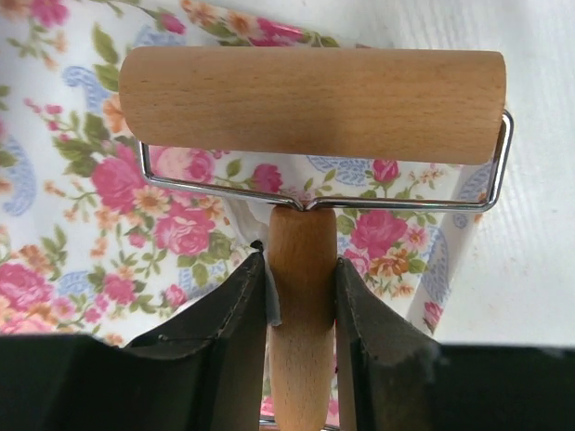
Prompt: How far away from the viewer does pixel <556, 279> sit?
Response: 7 inches

Prompt: How far away from the viewer does pixel <27, 218> sit?
Response: 8 inches

Prompt: How far away from the viewer does pixel <566, 67> sit?
Response: 6 inches

Prompt: How far away from the viewer does pixel <220, 359> sit?
Response: 3 inches

